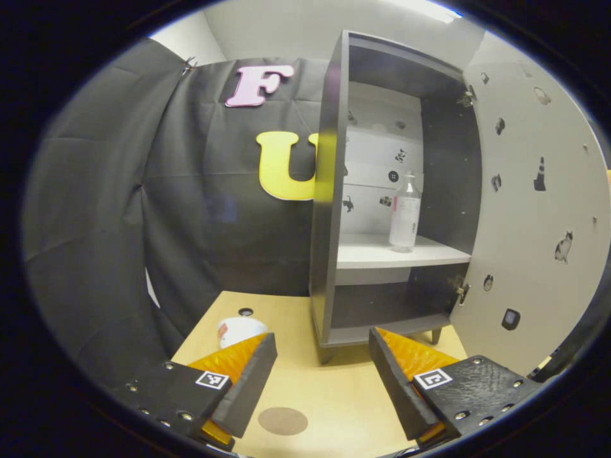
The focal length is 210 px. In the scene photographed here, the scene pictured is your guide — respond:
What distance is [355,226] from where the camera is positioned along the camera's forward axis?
770mm

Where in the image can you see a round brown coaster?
[282, 420]

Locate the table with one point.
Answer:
[336,394]

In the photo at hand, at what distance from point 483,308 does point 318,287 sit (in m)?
0.491

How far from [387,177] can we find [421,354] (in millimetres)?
758

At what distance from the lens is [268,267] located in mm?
982

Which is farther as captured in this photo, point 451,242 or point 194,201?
point 194,201

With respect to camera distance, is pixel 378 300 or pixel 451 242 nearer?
pixel 451 242

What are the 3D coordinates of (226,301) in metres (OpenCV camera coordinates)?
(-0.400, 0.409, 0.905)

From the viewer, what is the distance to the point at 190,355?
1.618 feet

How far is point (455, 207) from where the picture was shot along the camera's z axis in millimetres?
543

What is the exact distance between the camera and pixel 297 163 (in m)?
0.914

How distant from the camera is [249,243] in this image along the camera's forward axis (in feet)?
3.123

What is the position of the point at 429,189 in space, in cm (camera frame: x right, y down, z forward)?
(49.1, -18.2, 69.0)

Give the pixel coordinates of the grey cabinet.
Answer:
(326, 210)

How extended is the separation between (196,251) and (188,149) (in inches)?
23.27

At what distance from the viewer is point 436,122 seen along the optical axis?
0.580m

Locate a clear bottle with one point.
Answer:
(405, 213)

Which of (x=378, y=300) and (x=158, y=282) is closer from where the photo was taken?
(x=378, y=300)

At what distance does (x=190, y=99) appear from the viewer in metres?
0.769

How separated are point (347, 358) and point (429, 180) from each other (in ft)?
2.704
